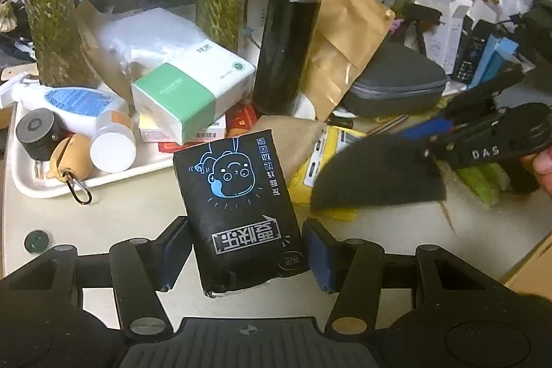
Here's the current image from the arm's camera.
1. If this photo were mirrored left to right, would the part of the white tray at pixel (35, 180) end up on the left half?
no
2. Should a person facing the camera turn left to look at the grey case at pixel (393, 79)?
yes
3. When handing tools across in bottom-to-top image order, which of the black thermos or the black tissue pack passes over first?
the black tissue pack
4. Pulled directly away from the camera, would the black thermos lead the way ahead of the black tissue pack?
yes
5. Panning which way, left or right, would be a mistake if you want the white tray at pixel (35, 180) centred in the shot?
right
